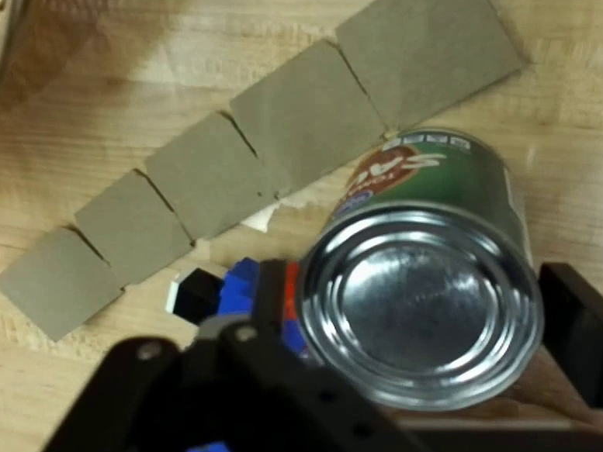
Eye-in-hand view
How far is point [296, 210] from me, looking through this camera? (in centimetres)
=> 23.8
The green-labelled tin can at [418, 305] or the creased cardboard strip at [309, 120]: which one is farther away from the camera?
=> creased cardboard strip
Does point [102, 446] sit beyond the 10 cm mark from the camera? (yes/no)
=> no
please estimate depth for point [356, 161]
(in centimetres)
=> 21.9
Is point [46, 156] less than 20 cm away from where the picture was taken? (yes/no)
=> no
